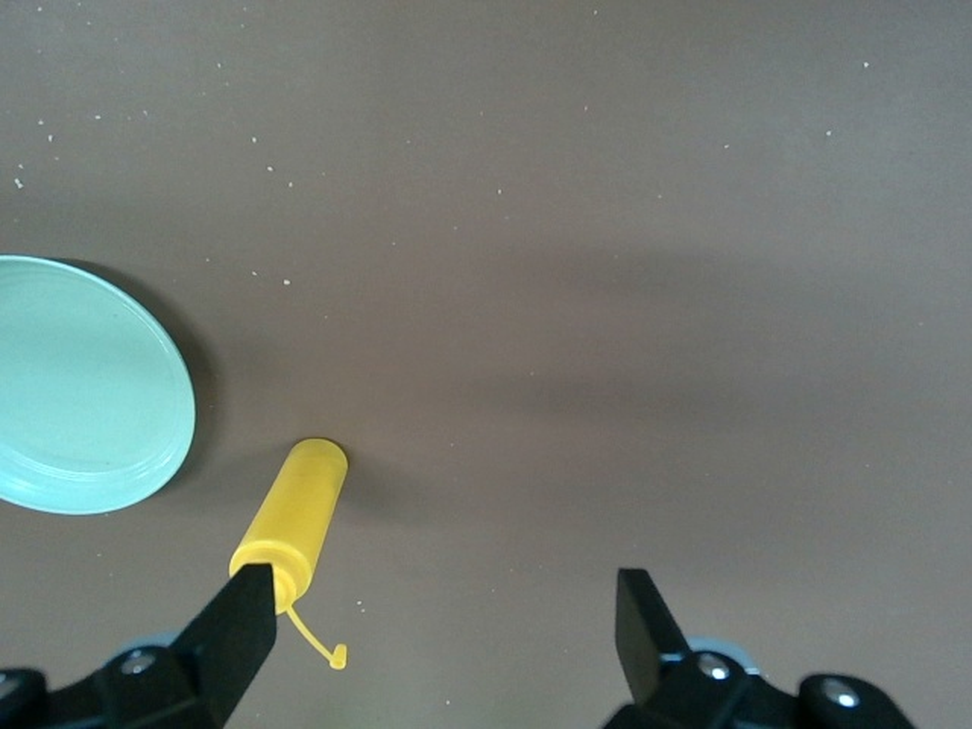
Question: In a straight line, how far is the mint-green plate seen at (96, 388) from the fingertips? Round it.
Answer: 15 inches

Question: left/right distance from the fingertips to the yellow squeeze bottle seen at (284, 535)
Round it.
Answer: 4 inches to the left

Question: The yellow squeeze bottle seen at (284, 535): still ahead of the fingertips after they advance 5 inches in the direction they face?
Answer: yes

